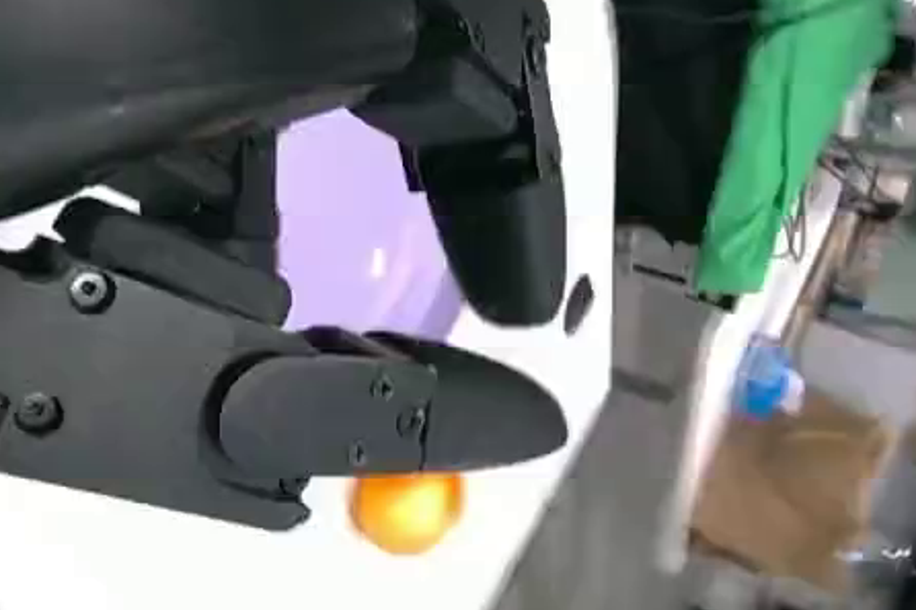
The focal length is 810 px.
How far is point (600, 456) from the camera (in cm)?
340.5
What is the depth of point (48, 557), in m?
0.291
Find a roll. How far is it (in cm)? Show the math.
Pixel: (409, 508)
Opposite edges: (348, 514), (461, 514)
Apparent span = 461 - 348 = 113 px
Physical span ≈ 6.7 cm
Depth = focal length · physical span / apparent span = 810 · 6.7 / 113 = 48.0 cm
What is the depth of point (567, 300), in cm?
69.4
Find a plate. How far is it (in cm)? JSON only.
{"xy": [360, 229], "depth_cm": 39.9}
